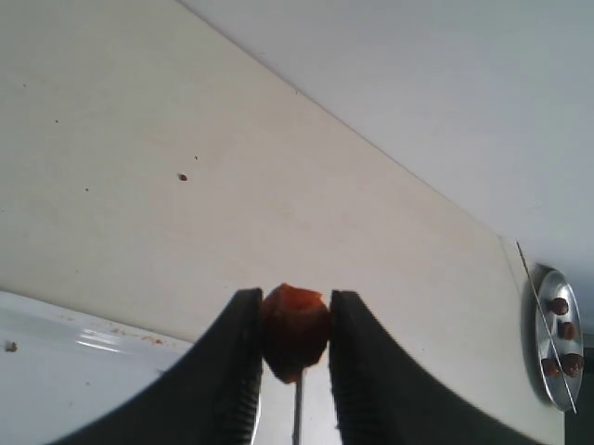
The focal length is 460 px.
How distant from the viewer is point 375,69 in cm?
33.9

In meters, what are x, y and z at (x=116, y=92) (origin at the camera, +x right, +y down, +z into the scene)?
(-0.104, -0.063, 0.266)

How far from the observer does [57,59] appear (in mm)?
245

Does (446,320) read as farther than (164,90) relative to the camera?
Yes

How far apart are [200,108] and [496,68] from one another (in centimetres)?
20.3

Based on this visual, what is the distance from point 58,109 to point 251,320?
0.199m

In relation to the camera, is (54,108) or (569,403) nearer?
(54,108)

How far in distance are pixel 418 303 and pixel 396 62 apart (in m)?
0.249

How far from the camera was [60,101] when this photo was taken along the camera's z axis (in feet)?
0.800

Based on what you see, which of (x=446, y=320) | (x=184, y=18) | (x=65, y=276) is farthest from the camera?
(x=446, y=320)

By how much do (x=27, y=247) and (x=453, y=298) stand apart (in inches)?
17.00

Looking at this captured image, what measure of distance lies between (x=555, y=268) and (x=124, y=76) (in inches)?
27.51

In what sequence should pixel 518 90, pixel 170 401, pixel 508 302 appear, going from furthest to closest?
pixel 508 302 → pixel 518 90 → pixel 170 401

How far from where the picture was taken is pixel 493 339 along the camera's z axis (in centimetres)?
57.1

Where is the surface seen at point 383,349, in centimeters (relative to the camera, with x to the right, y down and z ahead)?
(1.7, 2.8, 8.7)

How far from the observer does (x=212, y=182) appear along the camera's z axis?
305mm

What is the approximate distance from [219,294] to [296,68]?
7.06 inches

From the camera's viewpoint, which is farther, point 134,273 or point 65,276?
point 134,273

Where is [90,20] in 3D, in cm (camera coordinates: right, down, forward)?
(-11.6, -10.2, 26.1)

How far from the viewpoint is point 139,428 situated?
0.199 ft

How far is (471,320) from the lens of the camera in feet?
1.766

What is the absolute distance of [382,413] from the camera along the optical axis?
6.6 cm

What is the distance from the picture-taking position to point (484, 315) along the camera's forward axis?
56.5 centimetres
